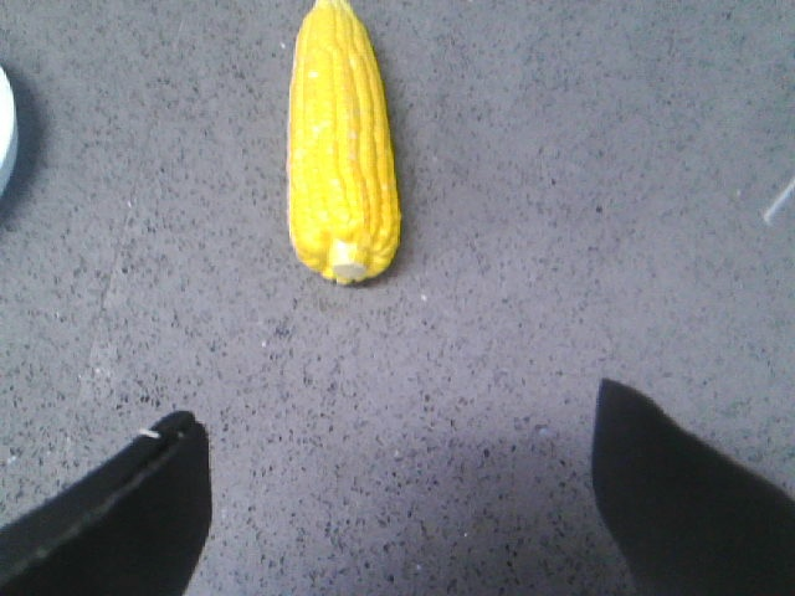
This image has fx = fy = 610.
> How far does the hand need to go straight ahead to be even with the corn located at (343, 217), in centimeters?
15.1
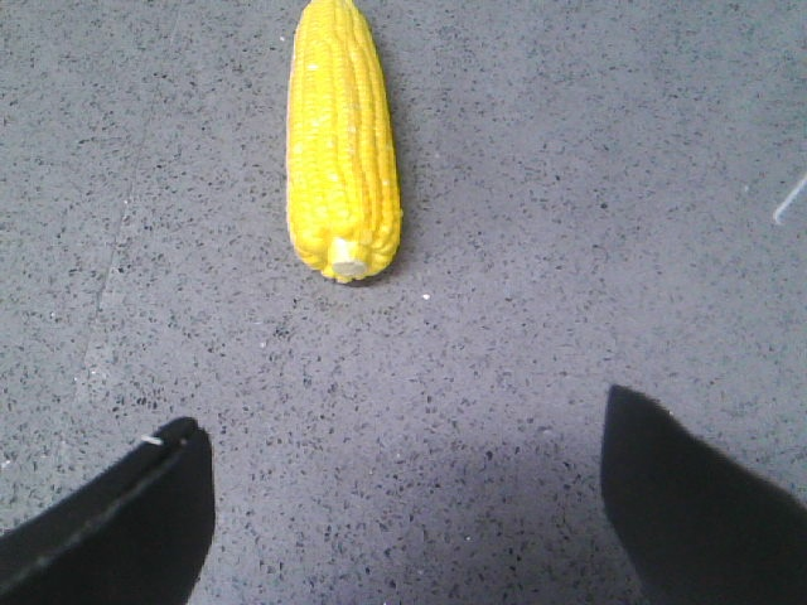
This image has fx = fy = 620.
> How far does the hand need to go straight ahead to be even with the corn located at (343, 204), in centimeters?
15.2
